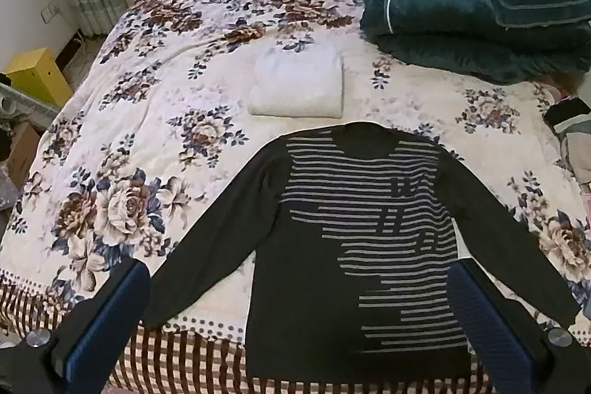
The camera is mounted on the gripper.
Question: Is the folded white garment near <299, 84> supposed to come closer to the camera or go farther from the camera to get to the yellow box near <39, 73>?
Answer: farther

Question: To get the yellow box near <39, 73> over to the folded white garment near <299, 84>, would it have to go right or left in the image?
Answer: right

Question: Based on the photo, is the folded white garment near <299, 84> too wide to grip with fingers that open to 6.6 in?
Answer: yes

